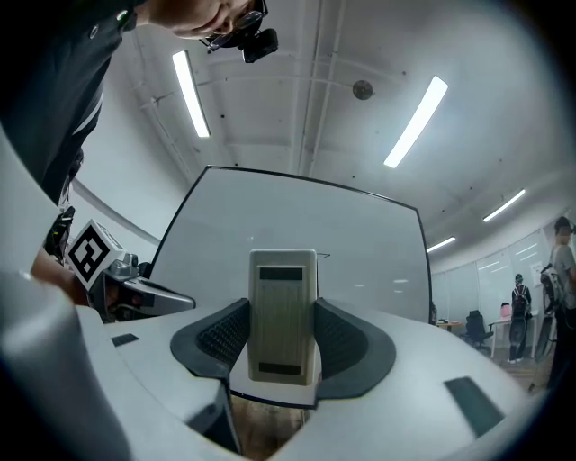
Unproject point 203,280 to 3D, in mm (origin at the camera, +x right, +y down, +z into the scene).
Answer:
(-309, 192, 444)

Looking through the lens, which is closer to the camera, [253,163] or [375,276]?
[375,276]

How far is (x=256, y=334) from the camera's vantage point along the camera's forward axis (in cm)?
8.7

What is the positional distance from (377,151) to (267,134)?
6.789 feet

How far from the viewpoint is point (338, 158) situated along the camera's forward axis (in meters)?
2.45

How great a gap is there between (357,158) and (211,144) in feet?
9.32

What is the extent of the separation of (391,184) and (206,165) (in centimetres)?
425.3

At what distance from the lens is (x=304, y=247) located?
51.6 cm

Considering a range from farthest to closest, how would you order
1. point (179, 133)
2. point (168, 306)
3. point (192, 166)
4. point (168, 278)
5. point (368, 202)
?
point (192, 166) → point (179, 133) → point (368, 202) → point (168, 278) → point (168, 306)

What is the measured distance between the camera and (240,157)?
8.585 feet

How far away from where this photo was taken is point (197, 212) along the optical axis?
56.6 centimetres

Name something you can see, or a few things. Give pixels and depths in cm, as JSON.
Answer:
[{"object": "eraser", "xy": [283, 315], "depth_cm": 9.0}]

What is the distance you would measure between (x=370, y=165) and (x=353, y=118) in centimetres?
106.2

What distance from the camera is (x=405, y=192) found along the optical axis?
2658 millimetres

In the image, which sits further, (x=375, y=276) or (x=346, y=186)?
(x=346, y=186)

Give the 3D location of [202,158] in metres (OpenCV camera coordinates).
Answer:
(-1.831, -1.544, 2.472)

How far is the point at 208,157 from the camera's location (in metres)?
2.44

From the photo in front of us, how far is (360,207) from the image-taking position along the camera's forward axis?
24.07 inches
